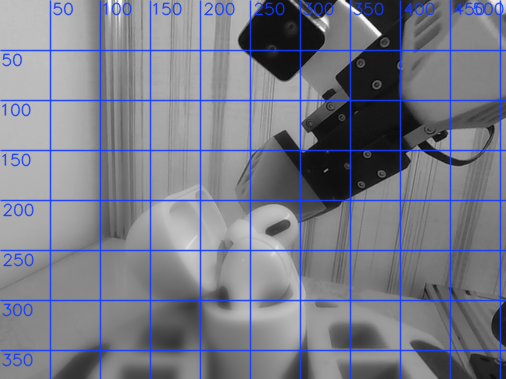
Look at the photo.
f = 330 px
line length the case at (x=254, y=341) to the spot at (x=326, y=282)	62.5 centimeters
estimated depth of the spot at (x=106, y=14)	71.6 centimeters
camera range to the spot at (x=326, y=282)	64.5 centimeters
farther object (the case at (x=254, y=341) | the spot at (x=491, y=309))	the spot at (x=491, y=309)
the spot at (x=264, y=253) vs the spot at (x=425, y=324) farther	the spot at (x=425, y=324)
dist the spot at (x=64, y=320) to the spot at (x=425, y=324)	56.8 centimeters
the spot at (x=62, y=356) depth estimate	41.6 centimeters
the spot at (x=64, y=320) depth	48.2 centimeters
